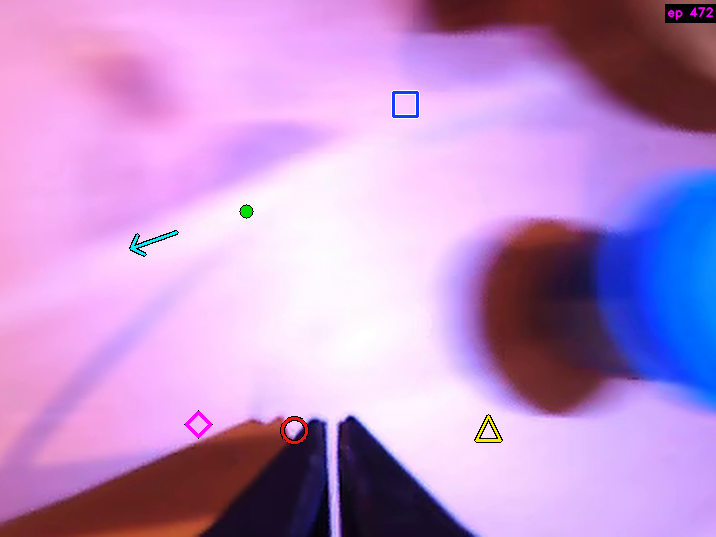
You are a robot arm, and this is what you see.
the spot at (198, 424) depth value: 6in
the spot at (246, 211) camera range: 6in
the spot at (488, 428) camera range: 7in
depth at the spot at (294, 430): 6in
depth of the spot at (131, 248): 6in
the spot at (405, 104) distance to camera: 7in
